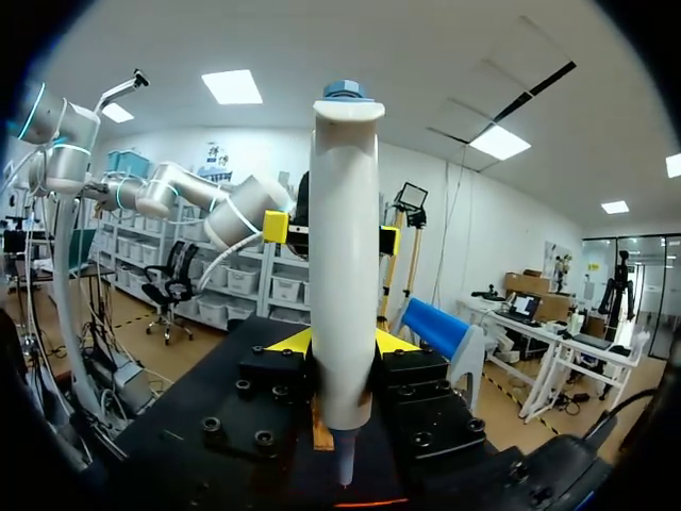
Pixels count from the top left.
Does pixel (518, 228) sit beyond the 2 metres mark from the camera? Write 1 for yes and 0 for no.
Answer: 1
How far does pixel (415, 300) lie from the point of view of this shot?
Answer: 0.54 metres.
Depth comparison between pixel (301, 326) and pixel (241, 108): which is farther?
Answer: Pixel (241, 108).
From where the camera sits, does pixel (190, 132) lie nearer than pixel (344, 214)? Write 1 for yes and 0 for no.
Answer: 0
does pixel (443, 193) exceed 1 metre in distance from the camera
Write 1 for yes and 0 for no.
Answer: 1
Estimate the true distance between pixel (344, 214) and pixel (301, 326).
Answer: 0.97 metres.
